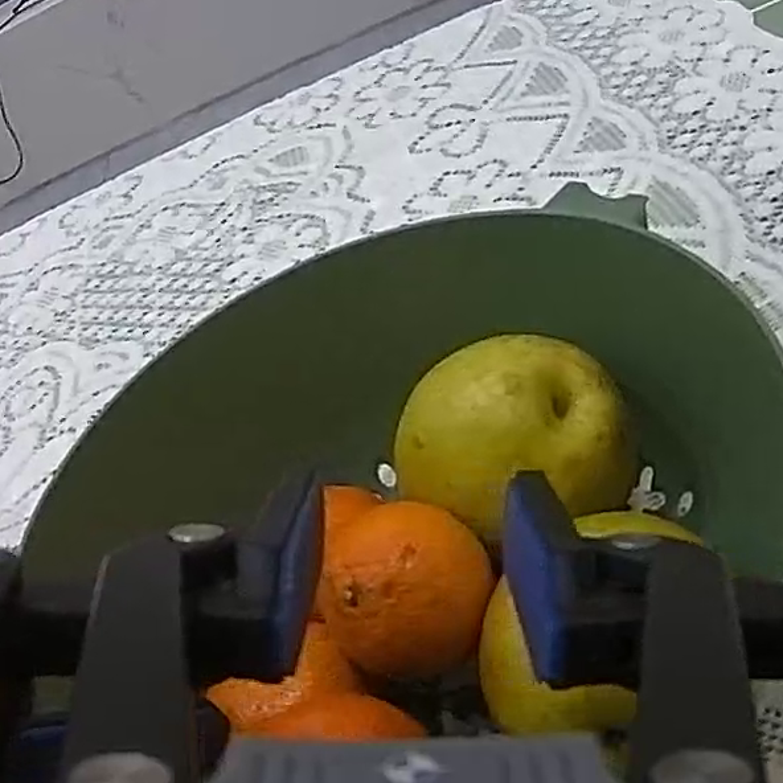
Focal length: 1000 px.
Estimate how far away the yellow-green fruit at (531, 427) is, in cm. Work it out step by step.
Actual size ≈ 6.3 cm
Opposite edges: (394, 466), (625, 402)
Size in pixels = sqrt((625 - 394)^2 + (466 - 402)^2) = 240 px
Depth = focal length * actual size / size in pixels = 1000 * 6.3 / 240 = 26.2 cm
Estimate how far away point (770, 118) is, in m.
0.413
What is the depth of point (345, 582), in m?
0.227
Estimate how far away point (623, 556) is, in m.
0.101
